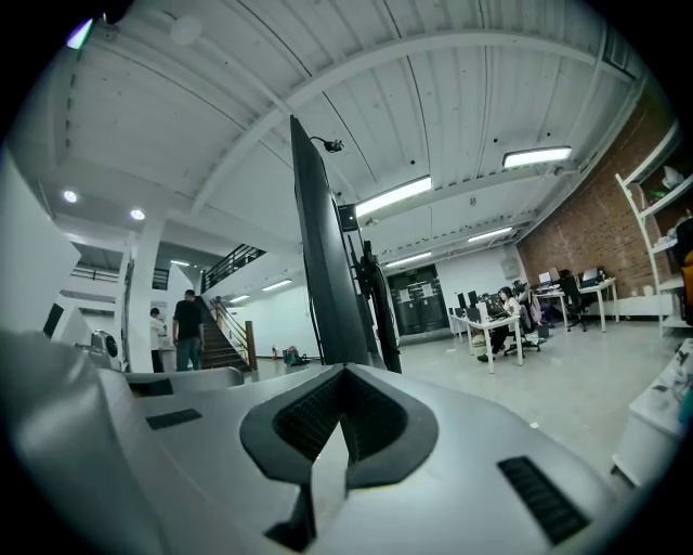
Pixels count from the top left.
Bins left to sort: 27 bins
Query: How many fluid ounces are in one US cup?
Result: 8 fluid ounces
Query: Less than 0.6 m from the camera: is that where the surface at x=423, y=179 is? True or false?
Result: False
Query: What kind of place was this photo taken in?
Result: It was taken indoors in a large, open office or workshop space.
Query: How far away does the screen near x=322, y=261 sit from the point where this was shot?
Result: 0.19 m
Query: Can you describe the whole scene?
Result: A wide fisheye view shows a bright indoor space with a white ceiling, long lights and a pale floor. On the left, people stand near a staircase, while on the right someone sits at a white desk near a brick wall and shelves. A tall dark panel rises in the middle, behind a silvery surface with black parts in the foreground.
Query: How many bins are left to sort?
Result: 27 bins
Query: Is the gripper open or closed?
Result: It isn't clear from this view whether the gripper is open or closed.
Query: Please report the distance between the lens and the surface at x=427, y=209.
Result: 2.64 m
